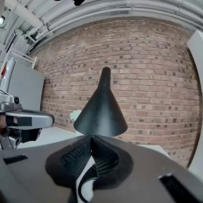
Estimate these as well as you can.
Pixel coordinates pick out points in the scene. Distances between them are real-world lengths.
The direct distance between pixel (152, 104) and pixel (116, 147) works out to 0.722 m.
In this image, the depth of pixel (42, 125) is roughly 0.125 m.
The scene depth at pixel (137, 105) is 0.657 m.
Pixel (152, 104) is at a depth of 0.625 m.
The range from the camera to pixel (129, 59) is 0.700 m.
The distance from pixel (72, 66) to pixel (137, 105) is 0.892 m.
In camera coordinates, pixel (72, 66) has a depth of 0.856 m.
